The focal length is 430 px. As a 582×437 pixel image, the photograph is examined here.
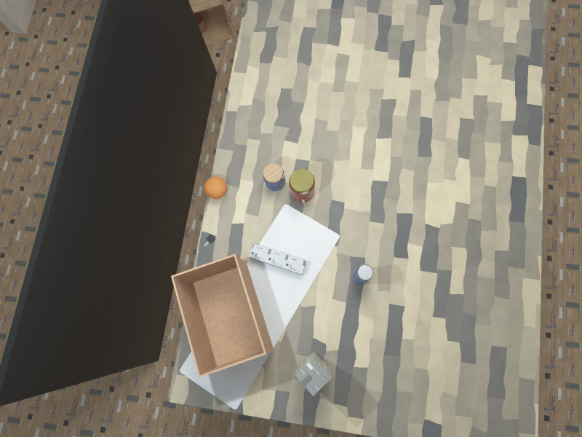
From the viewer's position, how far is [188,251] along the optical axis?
2.425 meters

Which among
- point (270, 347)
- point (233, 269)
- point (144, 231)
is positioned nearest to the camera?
point (270, 347)

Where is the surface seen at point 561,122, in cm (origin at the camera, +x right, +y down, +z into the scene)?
(156.4, -55.4, 248.2)

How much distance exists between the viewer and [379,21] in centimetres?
167.3

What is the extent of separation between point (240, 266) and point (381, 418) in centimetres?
65.9

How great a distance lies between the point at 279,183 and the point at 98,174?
0.620 m

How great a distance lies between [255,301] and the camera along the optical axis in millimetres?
1371

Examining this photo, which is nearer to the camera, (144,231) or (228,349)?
(228,349)

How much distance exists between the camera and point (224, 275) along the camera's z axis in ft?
4.848

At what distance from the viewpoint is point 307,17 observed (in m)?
1.693

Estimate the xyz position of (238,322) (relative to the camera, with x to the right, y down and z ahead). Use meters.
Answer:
(-0.175, 0.348, 1.440)

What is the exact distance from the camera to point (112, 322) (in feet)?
5.607

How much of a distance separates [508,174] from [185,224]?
1.672m

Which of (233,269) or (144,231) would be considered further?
(144,231)

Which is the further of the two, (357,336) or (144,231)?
(144,231)

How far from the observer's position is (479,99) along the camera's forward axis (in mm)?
1580

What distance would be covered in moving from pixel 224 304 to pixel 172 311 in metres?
1.019

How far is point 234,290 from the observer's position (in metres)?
1.465

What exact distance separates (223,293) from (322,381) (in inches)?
18.15

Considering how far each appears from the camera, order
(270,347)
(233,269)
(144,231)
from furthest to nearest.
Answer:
(144,231) → (233,269) → (270,347)

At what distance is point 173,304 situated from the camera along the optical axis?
236.3cm

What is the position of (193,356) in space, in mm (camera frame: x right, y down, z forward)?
(-275, 390, 1213)

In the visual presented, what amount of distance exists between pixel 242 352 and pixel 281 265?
312mm
